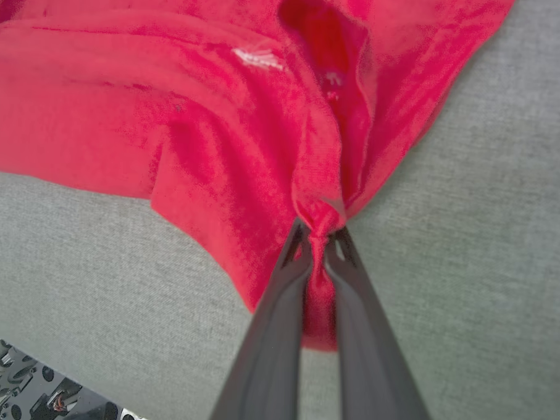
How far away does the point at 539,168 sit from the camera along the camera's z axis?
0.312 ft

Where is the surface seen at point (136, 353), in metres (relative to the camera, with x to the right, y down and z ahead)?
(-0.074, 0.075, 0.167)

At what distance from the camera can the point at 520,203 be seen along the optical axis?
98 millimetres

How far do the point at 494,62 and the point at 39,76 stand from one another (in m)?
0.21

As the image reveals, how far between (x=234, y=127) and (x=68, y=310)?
0.15 m

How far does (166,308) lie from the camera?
0.15 metres

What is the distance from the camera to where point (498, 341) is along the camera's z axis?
0.10 metres

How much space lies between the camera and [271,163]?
121mm

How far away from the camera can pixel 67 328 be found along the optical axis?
0.605ft

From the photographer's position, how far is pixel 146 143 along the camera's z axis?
0.14 metres

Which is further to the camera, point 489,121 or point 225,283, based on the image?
point 225,283

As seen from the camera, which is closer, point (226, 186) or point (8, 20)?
point (226, 186)

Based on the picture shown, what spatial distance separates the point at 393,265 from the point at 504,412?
0.231ft

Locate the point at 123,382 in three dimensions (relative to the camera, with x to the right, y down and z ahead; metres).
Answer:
(-0.085, 0.094, 0.174)

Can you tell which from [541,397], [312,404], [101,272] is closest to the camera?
[541,397]

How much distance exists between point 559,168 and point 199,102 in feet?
0.46

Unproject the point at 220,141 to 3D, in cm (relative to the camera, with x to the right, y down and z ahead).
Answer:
(-2.4, -2.9, 12.9)

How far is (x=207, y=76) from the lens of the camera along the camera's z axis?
0.13 meters

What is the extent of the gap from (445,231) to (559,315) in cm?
5.0

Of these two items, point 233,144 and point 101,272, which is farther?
point 101,272

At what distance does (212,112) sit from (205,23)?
0.04 meters

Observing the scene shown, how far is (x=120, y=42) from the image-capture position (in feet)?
0.47

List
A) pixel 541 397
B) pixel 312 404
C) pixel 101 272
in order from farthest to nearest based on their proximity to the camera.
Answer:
pixel 101 272 > pixel 312 404 > pixel 541 397
